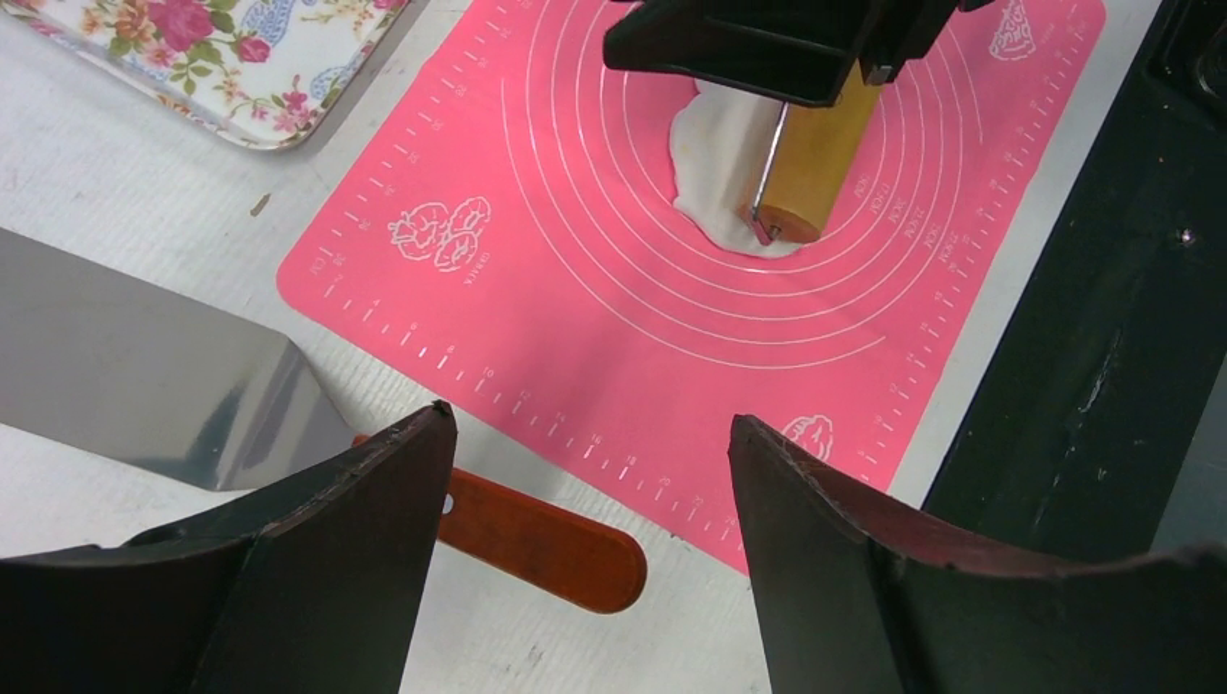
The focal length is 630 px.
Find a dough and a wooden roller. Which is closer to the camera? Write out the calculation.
Dough: pixel (722, 129), depth: about 31.3 cm
Wooden roller: pixel (790, 195), depth: about 27.6 cm
Comparison: 27.6 < 31.3
Closer to the camera: wooden roller
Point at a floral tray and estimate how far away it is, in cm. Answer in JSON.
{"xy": [249, 64], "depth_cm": 27.3}
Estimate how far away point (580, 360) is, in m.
0.293
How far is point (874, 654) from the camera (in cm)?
6.8
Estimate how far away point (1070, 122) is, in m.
0.361
